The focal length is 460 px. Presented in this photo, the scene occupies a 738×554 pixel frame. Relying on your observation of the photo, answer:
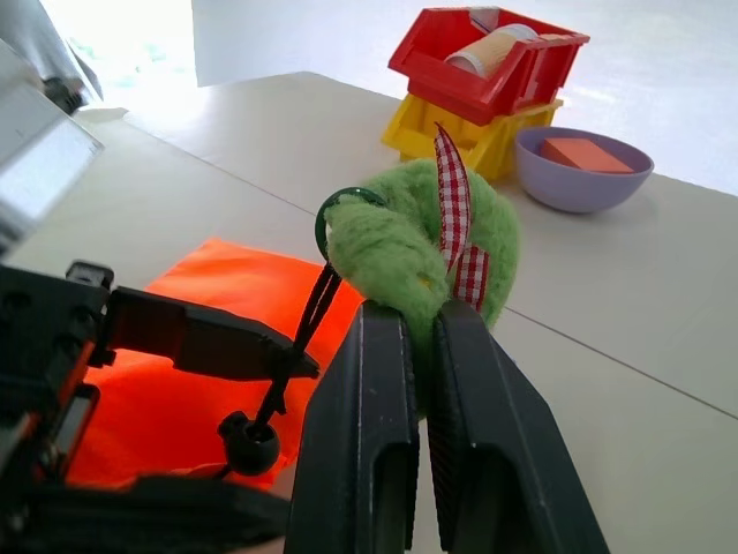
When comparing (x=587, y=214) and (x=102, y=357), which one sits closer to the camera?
(x=102, y=357)

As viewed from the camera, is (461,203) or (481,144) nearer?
(461,203)

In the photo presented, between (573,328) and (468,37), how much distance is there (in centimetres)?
37.0

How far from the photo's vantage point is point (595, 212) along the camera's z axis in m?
0.452

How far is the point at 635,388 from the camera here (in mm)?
265

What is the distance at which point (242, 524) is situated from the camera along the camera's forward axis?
0.102 m

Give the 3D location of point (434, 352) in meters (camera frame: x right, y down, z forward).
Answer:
(0.012, 0.013, 0.078)

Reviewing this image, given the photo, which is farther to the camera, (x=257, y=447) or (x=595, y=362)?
(x=595, y=362)

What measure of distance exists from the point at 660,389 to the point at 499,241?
0.220 metres

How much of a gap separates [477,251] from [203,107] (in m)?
0.621

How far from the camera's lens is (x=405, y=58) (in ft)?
1.505

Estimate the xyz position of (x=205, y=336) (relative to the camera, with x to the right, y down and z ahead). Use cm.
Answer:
(-5.3, 1.9, 15.2)

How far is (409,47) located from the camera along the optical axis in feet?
1.521

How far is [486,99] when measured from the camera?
0.417 meters

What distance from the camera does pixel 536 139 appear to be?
500 mm

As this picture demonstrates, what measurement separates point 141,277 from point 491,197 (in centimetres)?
27.6

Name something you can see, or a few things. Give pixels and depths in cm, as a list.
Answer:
- red-and-white checked ribbon (454, 208): 10.4 cm
- fuzzy green tag (399, 247): 8.5 cm

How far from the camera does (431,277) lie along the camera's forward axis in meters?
0.084
